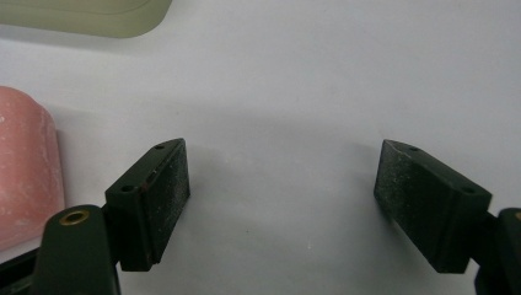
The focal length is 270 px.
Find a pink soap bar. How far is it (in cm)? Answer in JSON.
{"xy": [31, 187], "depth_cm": 8.1}
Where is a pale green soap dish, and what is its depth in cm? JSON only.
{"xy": [119, 19], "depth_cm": 13.3}
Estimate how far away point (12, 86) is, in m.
0.126
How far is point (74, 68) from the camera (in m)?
0.132
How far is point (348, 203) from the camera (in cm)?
10.2
